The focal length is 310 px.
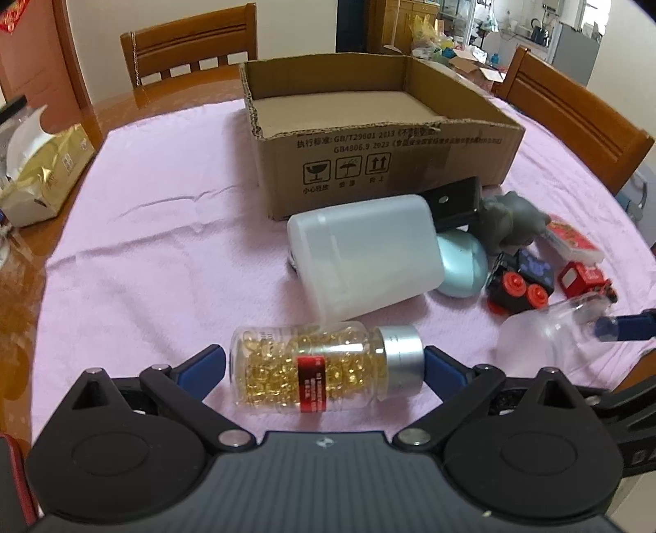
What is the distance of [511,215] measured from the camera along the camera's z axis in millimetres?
202

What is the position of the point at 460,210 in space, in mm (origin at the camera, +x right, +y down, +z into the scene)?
(94, -44, 195)

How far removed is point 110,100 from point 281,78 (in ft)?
1.43

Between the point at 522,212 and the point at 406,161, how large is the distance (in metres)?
0.10

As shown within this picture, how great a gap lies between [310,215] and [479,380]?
0.12 metres

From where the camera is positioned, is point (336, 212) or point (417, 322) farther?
point (417, 322)

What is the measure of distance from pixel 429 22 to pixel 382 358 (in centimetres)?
411.8

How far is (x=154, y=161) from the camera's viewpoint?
0.29m

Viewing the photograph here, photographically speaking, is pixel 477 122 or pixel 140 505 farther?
pixel 477 122

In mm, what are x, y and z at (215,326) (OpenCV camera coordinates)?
(-68, 33, 182)

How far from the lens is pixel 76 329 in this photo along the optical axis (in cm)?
17.2

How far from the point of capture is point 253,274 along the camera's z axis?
207 millimetres

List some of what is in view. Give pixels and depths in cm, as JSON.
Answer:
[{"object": "pink cloth", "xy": [144, 213], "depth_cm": 24.1}, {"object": "capsule bottle", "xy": [324, 369], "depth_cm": 12.1}]

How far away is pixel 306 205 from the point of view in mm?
229

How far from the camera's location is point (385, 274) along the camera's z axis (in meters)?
0.17

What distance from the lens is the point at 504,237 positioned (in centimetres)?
20.7

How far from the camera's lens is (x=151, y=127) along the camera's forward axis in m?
0.34

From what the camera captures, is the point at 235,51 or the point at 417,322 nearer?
the point at 417,322
